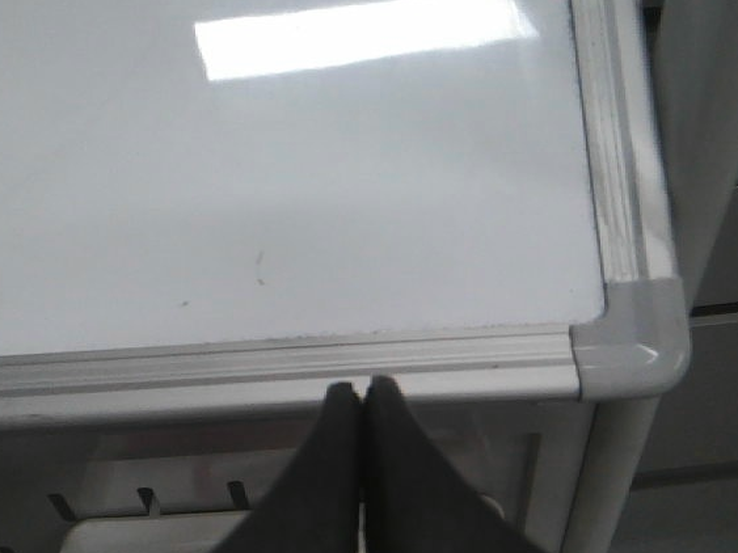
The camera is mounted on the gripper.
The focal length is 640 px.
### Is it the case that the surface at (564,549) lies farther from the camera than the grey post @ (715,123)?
yes

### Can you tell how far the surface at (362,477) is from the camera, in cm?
9.0 cm

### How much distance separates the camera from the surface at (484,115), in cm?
19.2 cm

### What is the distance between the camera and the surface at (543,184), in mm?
189 mm

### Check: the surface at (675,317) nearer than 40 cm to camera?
yes

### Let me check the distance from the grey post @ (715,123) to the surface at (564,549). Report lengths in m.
0.237 m

